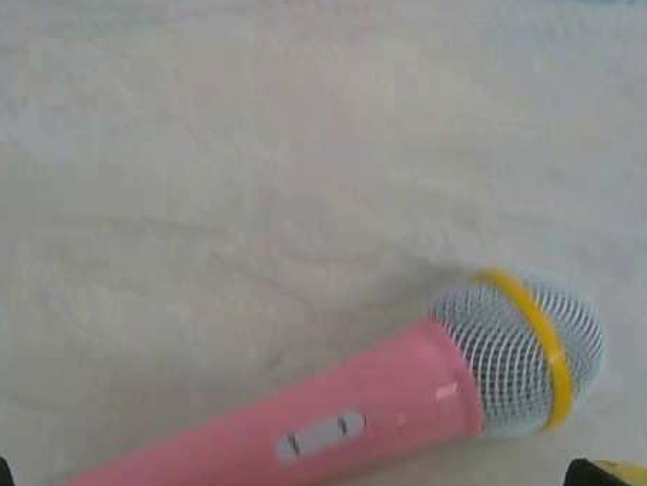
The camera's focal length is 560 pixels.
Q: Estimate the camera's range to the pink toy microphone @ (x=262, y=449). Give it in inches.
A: Approximately 5.9 in.
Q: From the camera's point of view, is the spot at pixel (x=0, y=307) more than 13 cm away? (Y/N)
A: Y
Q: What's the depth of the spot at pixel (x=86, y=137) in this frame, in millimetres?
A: About 268 mm.
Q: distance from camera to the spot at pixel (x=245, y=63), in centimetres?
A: Looks like 31.6 cm.
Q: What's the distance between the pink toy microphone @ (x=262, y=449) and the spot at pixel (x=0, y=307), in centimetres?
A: Somewhere around 12.3 cm.
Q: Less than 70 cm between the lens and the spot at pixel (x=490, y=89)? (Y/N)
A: Y
